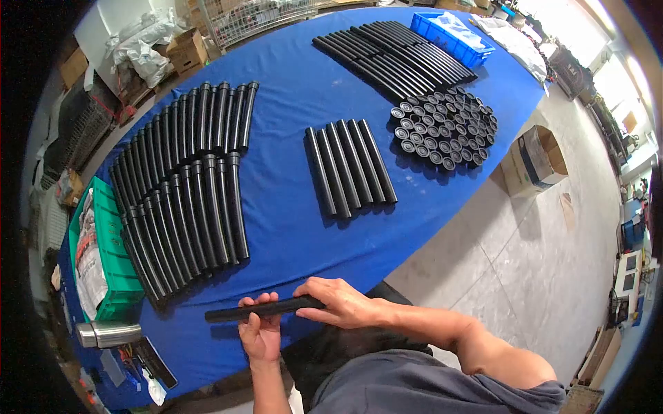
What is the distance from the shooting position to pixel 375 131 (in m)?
0.500

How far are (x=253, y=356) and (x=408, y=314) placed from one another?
28.9 cm

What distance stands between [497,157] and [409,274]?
751 millimetres

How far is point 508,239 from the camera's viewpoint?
110.7 cm

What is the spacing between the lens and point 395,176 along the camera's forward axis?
46.8cm

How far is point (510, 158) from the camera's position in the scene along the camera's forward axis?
1.097 meters

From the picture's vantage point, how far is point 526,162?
0.944 m

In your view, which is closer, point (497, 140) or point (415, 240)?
point (415, 240)

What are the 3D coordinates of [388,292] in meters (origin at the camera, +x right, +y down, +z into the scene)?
(0.123, 0.225, 0.533)

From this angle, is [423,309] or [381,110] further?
[381,110]

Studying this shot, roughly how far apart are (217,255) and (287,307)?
17.4 centimetres

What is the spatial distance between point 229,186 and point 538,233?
1919 mm

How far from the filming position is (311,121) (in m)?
0.501

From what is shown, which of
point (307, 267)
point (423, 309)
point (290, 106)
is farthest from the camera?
point (290, 106)

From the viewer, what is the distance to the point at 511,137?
0.538 meters

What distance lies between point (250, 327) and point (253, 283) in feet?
0.330

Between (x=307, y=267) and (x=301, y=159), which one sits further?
(x=301, y=159)

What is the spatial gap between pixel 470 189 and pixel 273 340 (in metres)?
0.569

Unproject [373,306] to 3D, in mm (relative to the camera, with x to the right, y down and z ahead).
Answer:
(48, 157, 316)

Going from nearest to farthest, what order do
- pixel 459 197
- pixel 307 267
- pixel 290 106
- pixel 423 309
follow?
pixel 423 309
pixel 307 267
pixel 459 197
pixel 290 106

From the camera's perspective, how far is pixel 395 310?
323 mm

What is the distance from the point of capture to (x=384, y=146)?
0.488m

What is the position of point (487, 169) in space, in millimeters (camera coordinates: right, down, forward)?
(407, -114, 490)
